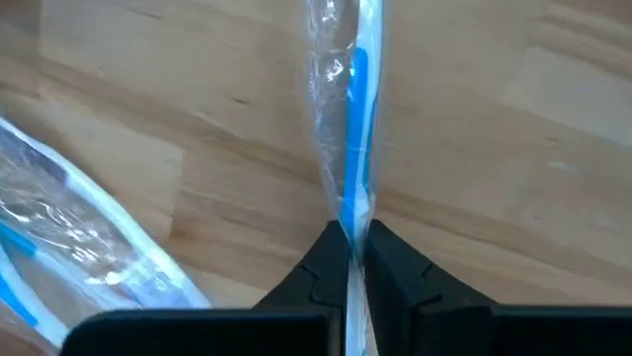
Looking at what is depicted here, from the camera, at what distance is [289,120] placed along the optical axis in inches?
4.06

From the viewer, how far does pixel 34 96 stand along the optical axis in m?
0.11

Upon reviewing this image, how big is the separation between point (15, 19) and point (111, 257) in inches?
3.10

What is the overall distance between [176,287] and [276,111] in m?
0.07

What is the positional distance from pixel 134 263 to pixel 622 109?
15.8cm

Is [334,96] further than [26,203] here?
No

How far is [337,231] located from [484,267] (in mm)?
54

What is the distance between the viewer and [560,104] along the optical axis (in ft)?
0.30

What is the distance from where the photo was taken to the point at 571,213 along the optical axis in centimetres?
10.1

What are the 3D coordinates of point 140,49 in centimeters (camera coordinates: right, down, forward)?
(-5.2, -3.8, 10.2)

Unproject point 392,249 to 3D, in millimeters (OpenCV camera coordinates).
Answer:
(18, 17, 81)

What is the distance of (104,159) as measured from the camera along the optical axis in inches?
4.51

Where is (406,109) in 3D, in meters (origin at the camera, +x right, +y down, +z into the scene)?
(0.026, -0.020, 0.098)

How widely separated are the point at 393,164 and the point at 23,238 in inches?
5.04

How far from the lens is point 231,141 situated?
0.11m

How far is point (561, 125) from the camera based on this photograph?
0.09 m

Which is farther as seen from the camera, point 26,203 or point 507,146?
point 26,203

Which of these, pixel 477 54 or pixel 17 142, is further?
pixel 17 142

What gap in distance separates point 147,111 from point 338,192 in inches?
2.53

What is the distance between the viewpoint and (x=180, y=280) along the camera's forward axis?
12.2cm

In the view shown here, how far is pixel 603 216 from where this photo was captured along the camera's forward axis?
10.0 centimetres
